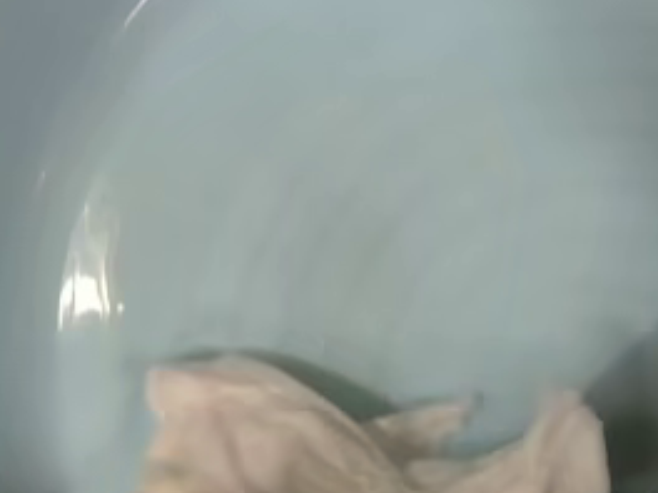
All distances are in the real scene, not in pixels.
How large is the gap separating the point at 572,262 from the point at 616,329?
0.012 metres

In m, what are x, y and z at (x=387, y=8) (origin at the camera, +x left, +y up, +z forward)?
(-0.008, 0.032, 0.111)

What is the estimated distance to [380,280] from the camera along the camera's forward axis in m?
0.114

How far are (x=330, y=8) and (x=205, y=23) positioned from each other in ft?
0.055

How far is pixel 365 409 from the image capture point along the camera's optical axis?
116mm

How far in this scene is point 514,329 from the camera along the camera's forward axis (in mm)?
115

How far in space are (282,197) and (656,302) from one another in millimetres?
55

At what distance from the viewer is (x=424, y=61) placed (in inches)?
4.38

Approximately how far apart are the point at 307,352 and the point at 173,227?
0.085ft

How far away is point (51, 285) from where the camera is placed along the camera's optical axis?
0.369 ft

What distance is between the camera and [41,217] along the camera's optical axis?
11.1cm

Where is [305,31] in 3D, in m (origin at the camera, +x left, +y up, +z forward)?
(0.003, 0.029, 0.111)

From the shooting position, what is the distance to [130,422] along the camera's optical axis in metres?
0.115

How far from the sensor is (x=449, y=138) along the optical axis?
0.112m

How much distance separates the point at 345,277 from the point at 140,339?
30 mm

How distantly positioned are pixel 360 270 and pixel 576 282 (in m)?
0.031

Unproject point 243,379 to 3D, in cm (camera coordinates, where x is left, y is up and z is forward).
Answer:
(1.1, -1.8, 10.6)

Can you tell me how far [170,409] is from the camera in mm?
105
